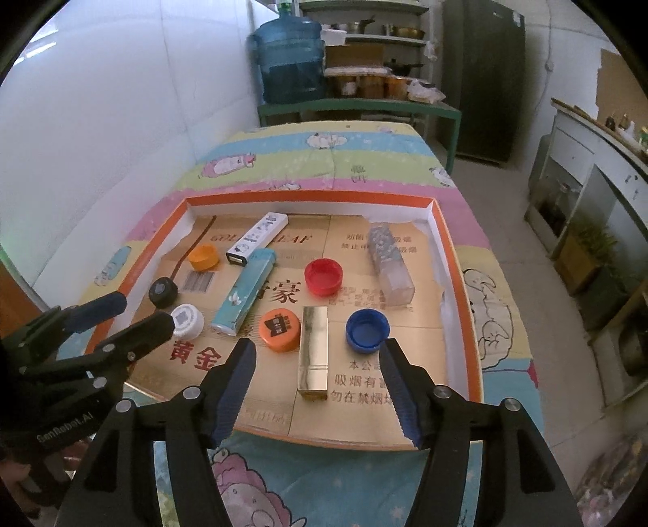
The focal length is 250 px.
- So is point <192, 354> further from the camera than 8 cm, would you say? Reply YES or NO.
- YES
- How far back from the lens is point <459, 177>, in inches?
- 54.9 in
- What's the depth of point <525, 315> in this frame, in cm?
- 70.6 cm
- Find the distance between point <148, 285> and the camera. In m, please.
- 0.221 m
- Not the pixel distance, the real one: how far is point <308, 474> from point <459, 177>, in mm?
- 1773 mm
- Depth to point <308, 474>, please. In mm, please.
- 115 mm
